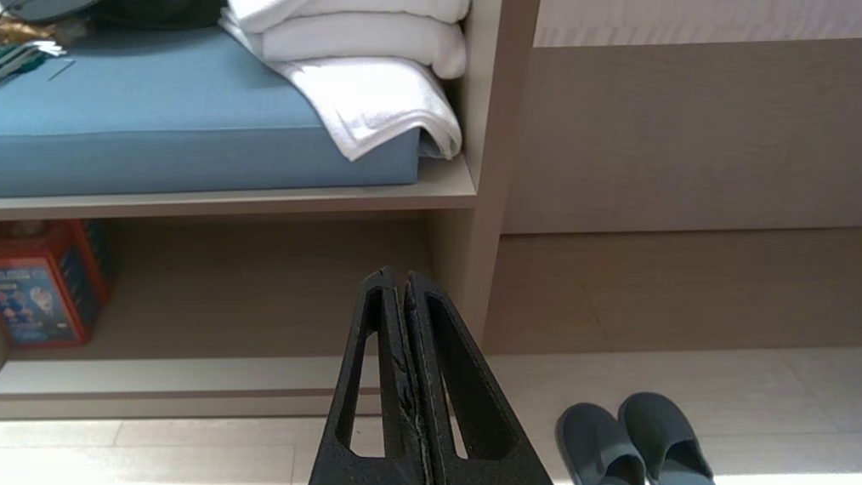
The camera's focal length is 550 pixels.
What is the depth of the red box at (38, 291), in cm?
92.7
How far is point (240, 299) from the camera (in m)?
1.061
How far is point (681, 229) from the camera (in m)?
1.304
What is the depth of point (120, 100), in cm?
68.2
